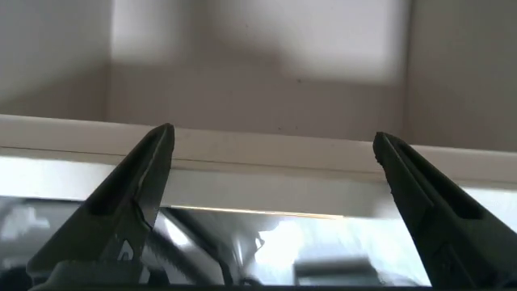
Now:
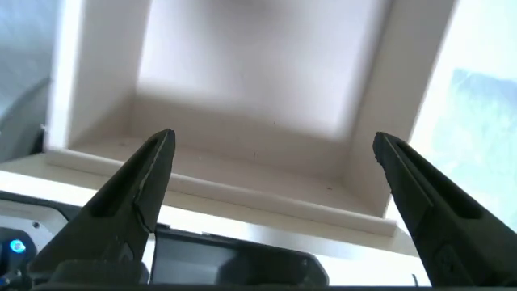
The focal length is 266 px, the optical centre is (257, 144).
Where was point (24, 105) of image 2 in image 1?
out of view
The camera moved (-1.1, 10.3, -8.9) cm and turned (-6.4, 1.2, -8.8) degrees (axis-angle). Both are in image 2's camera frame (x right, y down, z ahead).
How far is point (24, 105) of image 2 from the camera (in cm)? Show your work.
Match in image 1: out of view, so can't triangulate
Depth by eye ≈ 48.9 cm
